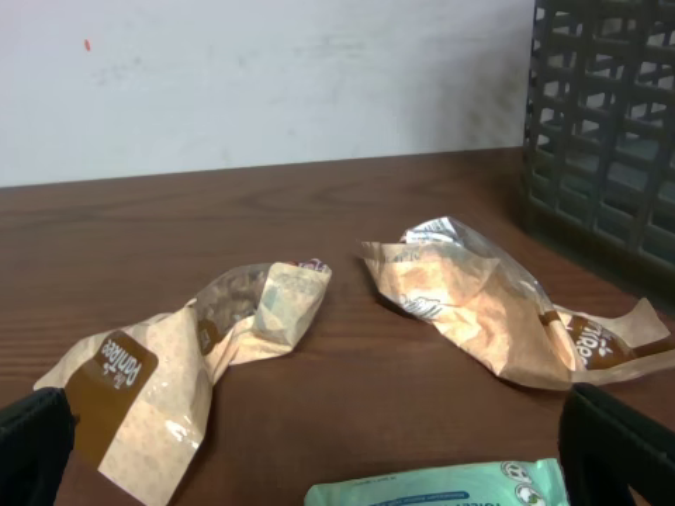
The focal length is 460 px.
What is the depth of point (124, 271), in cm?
43.1
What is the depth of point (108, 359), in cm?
28.3
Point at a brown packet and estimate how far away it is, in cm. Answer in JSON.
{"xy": [138, 373], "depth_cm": 26.0}
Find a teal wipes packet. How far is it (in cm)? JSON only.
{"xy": [498, 484], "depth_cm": 20.1}
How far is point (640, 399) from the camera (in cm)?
27.9
